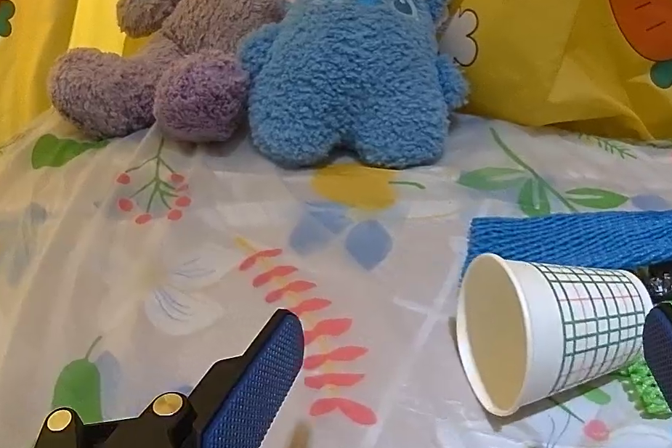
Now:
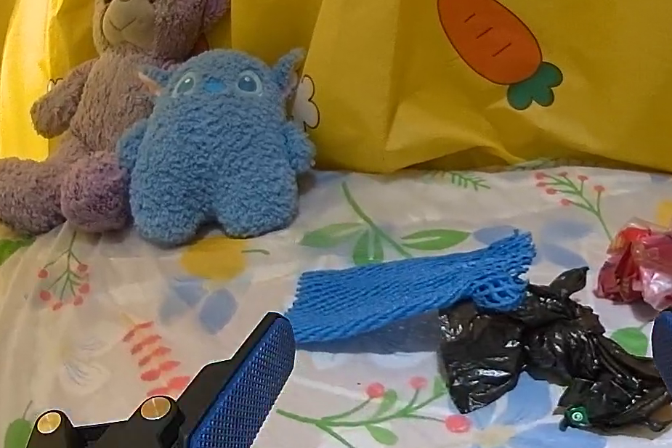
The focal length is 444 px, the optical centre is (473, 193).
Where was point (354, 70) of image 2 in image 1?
[531, 13]
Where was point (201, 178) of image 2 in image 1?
[348, 94]
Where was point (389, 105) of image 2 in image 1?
[559, 55]
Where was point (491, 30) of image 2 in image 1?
[649, 5]
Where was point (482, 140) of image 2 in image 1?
[627, 110]
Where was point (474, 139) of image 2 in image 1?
[621, 108]
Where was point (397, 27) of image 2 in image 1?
out of view
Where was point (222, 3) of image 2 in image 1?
out of view
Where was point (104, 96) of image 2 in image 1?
out of view
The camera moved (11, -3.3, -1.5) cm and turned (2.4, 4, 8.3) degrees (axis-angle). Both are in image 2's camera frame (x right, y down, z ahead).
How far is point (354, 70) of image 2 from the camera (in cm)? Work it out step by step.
In image 1: (531, 13)
Lens distortion: too large to triangulate
Depth ≈ 37.6 cm
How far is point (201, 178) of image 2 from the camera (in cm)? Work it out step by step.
In image 1: (348, 94)
Lens distortion: too large to triangulate
Depth ≈ 33.6 cm
